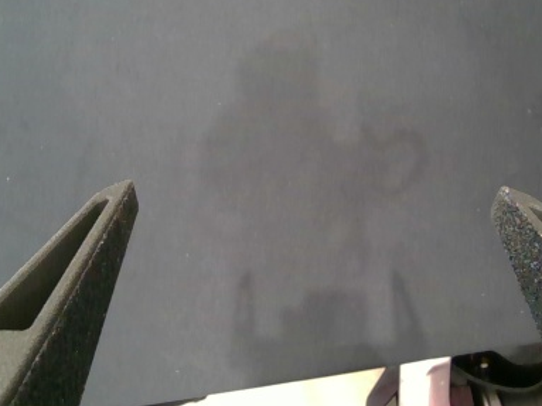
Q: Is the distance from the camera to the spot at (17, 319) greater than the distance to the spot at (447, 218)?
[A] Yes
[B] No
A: [B]
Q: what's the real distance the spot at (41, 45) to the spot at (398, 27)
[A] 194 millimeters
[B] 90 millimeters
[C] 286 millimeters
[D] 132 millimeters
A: [C]
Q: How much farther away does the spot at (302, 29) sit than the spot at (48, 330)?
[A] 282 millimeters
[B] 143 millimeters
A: [A]
